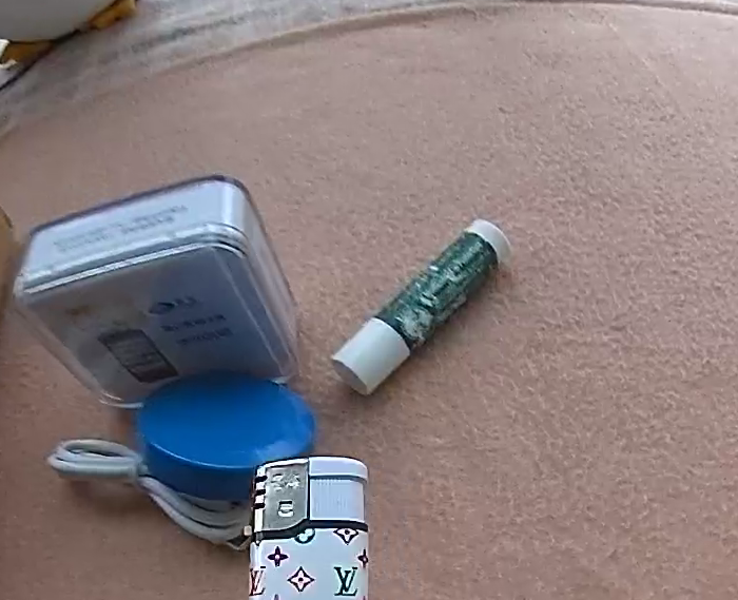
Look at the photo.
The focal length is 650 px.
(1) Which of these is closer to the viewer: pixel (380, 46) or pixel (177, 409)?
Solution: pixel (177, 409)
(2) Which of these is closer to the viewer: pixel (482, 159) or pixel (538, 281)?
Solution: pixel (538, 281)
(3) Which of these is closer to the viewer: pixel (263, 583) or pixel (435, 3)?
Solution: pixel (263, 583)
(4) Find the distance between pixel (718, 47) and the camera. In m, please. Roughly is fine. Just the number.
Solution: 0.30
